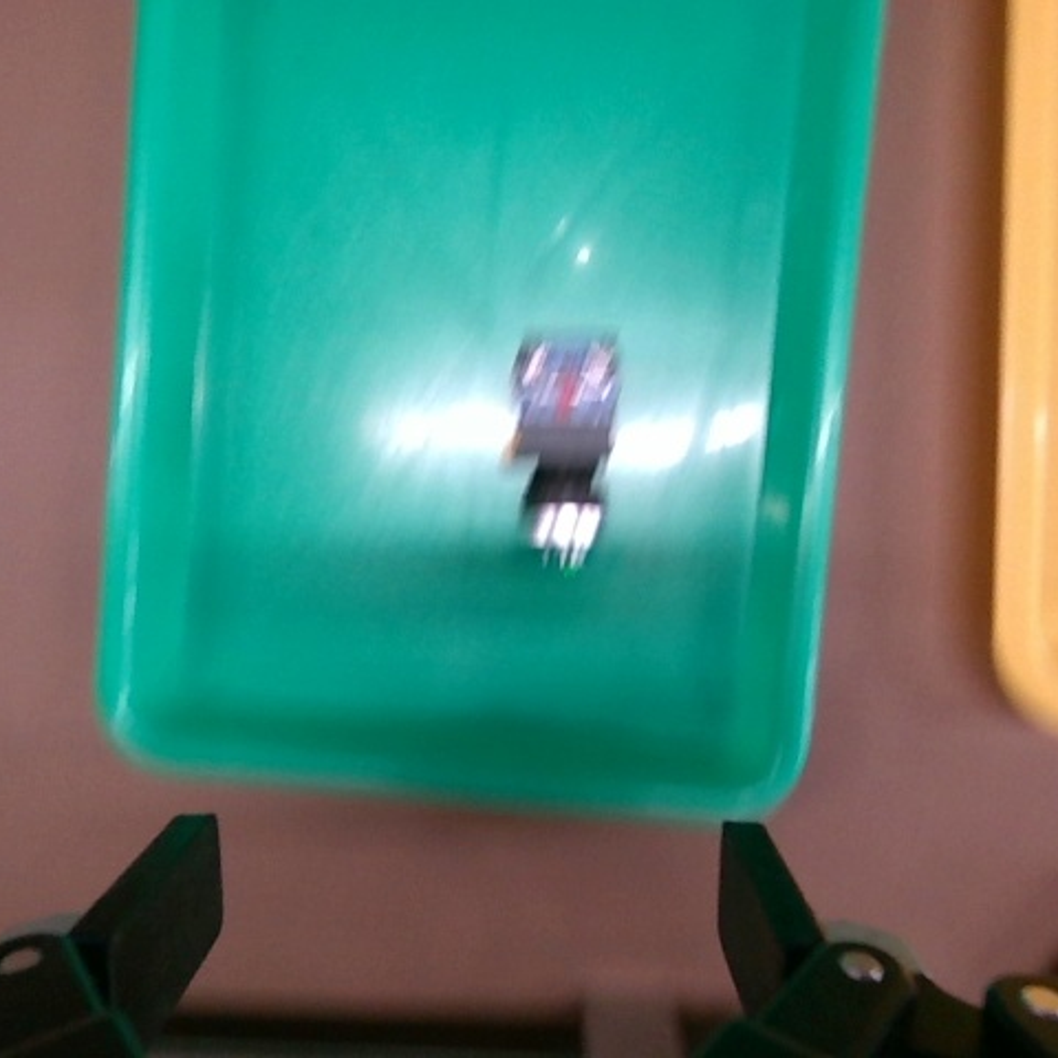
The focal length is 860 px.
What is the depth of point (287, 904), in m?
0.33
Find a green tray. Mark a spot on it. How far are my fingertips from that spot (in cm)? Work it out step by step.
Where the fingertips would meet: pixel (478, 843), depth ≈ 16.4 cm
Green tray: pixel (384, 188), depth ≈ 31.2 cm
Forward = object depth − fingertip depth = 31.2 − 16.4 = 14.8 cm
Right of the fingertips ≈ -4.4 cm
Down from the fingertips ≈ -18.6 cm
Total distance = √(forward² + right² + down²) = √(14.8² + (-4.4)² + (-18.6)²) = 24.2 cm
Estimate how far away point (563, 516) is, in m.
0.29
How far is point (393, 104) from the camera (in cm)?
31.0
